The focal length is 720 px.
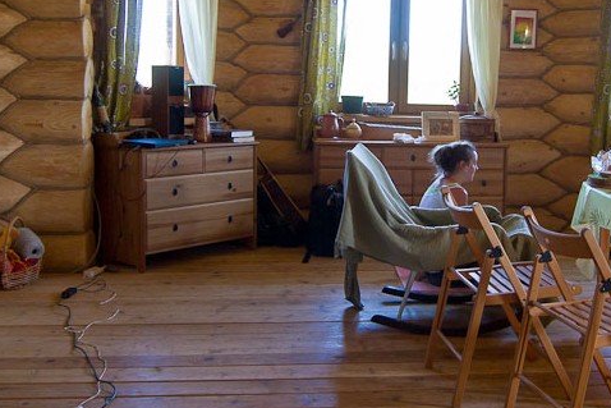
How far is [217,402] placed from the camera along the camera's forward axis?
10.1ft

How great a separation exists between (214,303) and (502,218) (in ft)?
5.72

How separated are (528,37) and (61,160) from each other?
3.89m

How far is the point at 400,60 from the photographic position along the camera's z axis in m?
6.25

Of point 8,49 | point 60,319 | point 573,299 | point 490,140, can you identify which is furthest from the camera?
point 490,140

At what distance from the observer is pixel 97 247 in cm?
529

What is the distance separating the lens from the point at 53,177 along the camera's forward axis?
5.02 meters

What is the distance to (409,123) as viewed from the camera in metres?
6.23

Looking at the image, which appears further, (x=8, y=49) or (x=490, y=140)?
(x=490, y=140)

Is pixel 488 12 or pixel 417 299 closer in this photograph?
pixel 417 299

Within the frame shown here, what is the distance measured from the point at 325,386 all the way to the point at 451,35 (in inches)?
157

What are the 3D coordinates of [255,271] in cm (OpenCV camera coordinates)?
(-33, 45, 504)

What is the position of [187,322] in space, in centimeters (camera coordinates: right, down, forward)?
(-62, 63, 403)

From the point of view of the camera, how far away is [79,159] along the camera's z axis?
16.4 ft

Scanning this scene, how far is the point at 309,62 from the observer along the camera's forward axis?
235 inches

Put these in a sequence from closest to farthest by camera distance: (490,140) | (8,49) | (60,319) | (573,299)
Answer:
(573,299)
(60,319)
(8,49)
(490,140)

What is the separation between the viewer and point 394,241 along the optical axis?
3668mm

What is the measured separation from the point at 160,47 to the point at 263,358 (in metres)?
3.13

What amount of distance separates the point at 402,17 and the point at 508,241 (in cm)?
330

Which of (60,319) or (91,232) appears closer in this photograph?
(60,319)

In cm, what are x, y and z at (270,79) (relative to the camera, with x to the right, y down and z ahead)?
(-29, -105, 610)

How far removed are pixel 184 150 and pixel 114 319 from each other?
1406mm

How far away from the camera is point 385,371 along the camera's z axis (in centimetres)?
334
